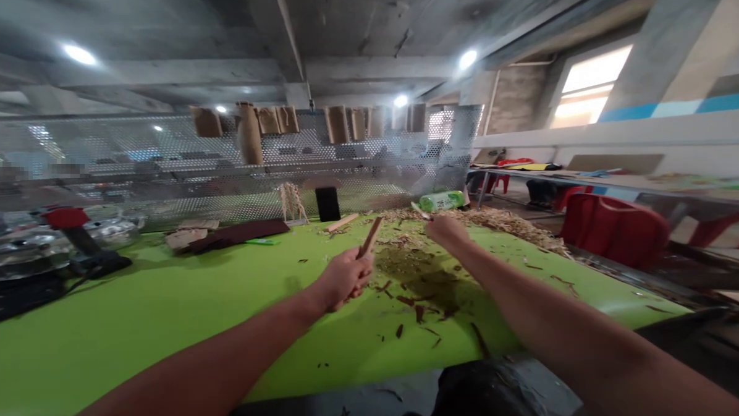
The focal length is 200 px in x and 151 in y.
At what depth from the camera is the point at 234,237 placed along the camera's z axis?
0.57m

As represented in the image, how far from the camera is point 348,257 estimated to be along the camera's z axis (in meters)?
0.32

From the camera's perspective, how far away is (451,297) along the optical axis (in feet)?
1.19

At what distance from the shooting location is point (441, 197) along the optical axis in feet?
2.63

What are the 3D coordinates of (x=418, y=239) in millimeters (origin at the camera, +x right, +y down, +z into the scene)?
(139, 120, 582)

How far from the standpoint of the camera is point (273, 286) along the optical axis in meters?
0.39

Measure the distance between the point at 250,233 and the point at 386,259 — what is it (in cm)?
44.6

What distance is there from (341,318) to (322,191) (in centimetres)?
53.8

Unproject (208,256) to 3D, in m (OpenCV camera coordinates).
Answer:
(-0.458, 0.182, 0.510)

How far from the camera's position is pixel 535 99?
5.20 meters

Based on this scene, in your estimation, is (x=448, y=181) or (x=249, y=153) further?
(x=448, y=181)

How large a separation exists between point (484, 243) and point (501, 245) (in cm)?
3.8

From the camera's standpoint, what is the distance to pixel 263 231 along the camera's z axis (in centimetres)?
62.9

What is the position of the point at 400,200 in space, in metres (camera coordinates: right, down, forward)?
(0.145, -0.053, 0.984)

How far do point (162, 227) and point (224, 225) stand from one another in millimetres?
203

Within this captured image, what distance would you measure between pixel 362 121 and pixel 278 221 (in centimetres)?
54.5

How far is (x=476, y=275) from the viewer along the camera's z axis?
0.36 meters

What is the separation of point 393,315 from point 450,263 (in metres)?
0.21

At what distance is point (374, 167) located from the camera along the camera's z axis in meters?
5.00
